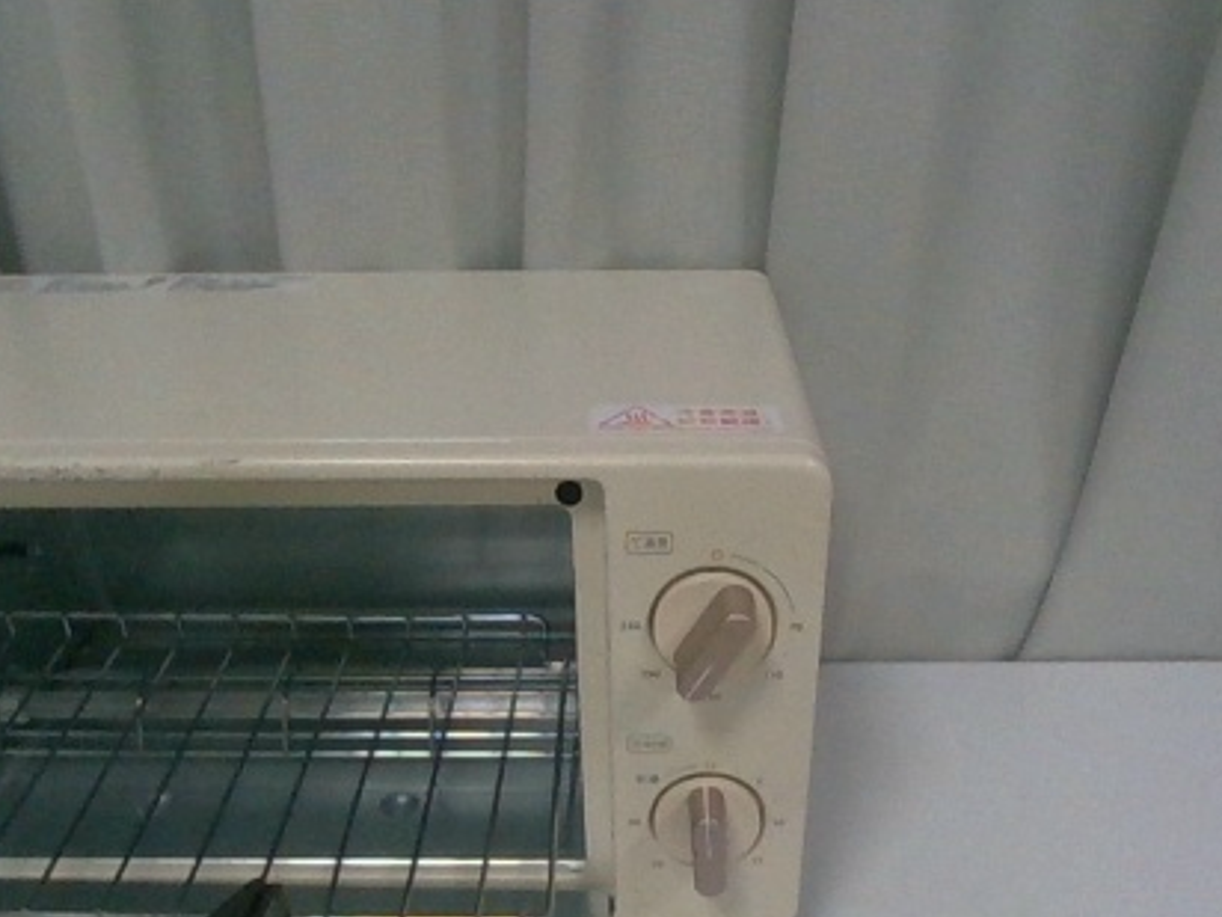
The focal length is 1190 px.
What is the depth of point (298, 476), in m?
0.322
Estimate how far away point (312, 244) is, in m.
0.475
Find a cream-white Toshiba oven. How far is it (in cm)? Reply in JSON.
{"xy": [111, 600], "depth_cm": 52.9}
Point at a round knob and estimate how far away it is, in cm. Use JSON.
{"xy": [713, 621], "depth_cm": 33.6}
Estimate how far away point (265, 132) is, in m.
0.455
